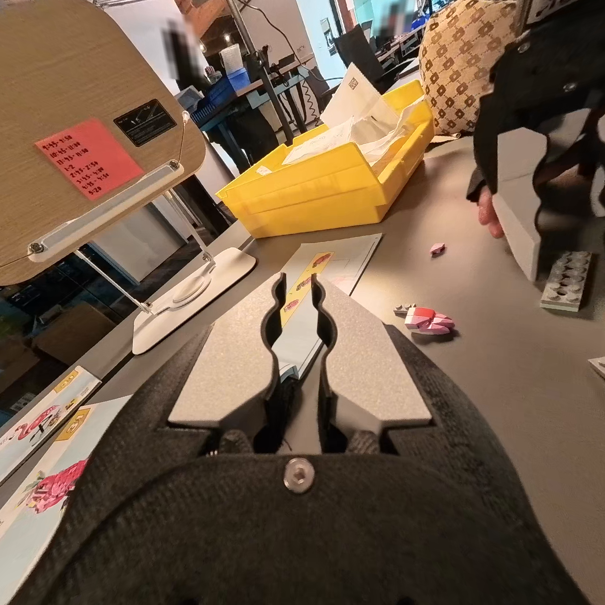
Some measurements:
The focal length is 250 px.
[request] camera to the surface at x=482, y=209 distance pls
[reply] 20.3 cm
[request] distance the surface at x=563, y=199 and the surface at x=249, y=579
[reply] 31.4 cm
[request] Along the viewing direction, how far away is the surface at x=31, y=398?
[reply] 215.4 cm
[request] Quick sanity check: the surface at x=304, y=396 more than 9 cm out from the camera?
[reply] Yes
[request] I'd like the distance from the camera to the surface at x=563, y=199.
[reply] 21.3 cm
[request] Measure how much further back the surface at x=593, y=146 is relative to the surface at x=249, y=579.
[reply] 11.5 cm
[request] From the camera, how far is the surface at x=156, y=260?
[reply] 372.0 cm
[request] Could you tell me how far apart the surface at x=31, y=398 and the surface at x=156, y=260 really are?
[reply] 212.4 cm
